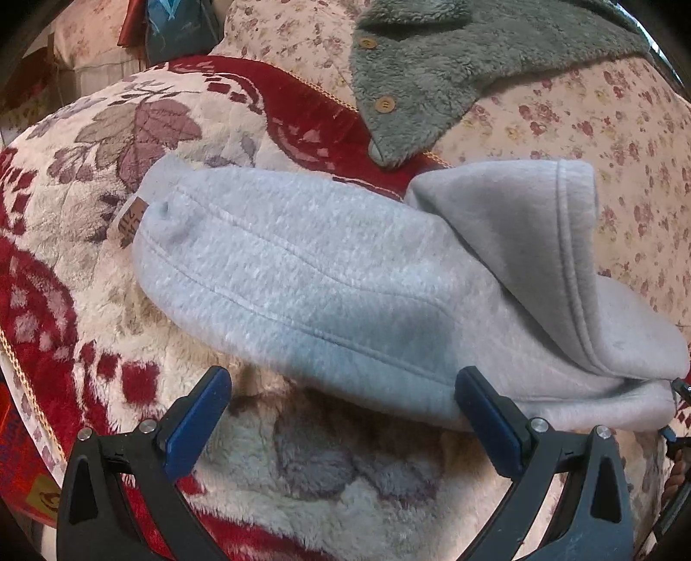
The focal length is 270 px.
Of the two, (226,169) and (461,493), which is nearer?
(461,493)

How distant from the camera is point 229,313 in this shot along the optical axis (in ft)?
0.411

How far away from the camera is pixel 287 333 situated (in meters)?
0.126

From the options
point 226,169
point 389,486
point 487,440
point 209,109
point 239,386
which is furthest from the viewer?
point 209,109

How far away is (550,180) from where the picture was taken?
0.284 ft

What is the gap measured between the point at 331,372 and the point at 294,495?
2.47 inches

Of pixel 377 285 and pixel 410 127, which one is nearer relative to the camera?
pixel 377 285

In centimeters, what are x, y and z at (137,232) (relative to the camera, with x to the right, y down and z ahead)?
(-13.9, -3.9, 13.6)

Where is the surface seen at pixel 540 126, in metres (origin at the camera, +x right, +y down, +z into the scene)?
(0.283, -0.235, 0.246)

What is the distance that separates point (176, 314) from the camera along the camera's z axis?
123mm

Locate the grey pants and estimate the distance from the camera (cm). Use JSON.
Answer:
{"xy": [346, 294], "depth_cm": 14.9}

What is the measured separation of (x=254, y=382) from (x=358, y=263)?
9.1cm

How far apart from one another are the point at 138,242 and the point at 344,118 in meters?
0.307

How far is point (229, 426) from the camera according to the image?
0.110m

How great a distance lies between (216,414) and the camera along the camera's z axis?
0.090 m

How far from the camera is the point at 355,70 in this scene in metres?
0.286

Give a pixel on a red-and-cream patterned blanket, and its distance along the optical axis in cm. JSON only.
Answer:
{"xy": [302, 466], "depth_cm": 10.1}

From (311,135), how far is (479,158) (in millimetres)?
229

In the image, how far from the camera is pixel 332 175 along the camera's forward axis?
1.007 ft

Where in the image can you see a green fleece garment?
(432, 65)

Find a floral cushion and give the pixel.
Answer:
[605, 130]
